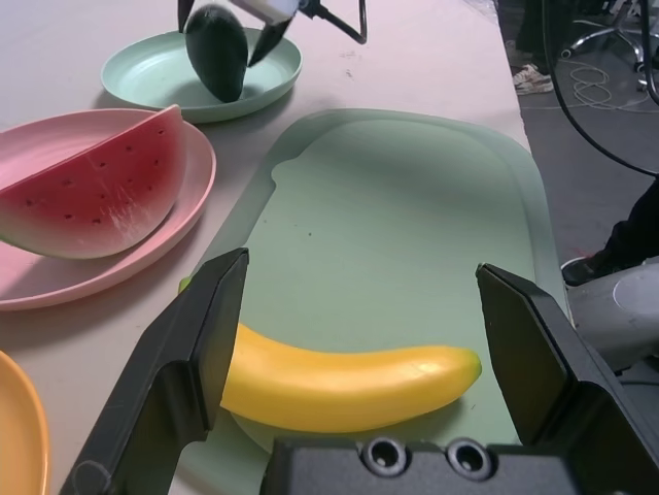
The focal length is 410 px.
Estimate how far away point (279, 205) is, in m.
0.274
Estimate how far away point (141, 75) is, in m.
0.399
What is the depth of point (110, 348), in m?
0.202
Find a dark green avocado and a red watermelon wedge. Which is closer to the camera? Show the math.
Dark green avocado: pixel (216, 41), depth ≈ 31.8 cm
Red watermelon wedge: pixel (95, 203), depth ≈ 20.4 cm
Compare the depths: 20.4 < 31.8
Closer to the camera: red watermelon wedge
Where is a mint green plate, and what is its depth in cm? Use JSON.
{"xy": [149, 74], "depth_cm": 40.2}
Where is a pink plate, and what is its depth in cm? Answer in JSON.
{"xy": [35, 281], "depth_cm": 22.4}
